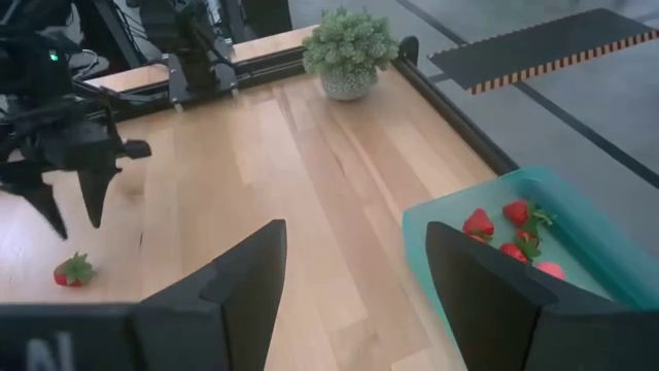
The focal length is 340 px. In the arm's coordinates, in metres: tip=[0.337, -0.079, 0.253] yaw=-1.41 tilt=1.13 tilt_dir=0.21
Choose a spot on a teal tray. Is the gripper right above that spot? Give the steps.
Teal tray: at (610, 267)
Where the gripper would land: below the picture
Offset right in the picture ≈ 0.251 m
Offset up in the picture ≈ 0.111 m
Picture right, in the arm's axes = (cos(yaw), sin(yaw)) = (cos(-1.41), sin(-1.41)) = (0.160, -0.987)
Picture up, in the arm's axes = (-sin(yaw), cos(yaw)) = (0.987, 0.160)
Move = offset right * picture right + offset up * picture up = 0.251 * (0.160, -0.987) + 0.111 * (0.987, 0.160) = (0.150, -0.230) m
Target = tip + move = (0.337, -0.079) + (0.150, -0.230) = (0.487, -0.309) m
Length of the move = sqrt(0.150^2 + (-0.230)^2) = 0.275 m
Lined up (within 0.02 m)? 0.275 >= 0.02, so no
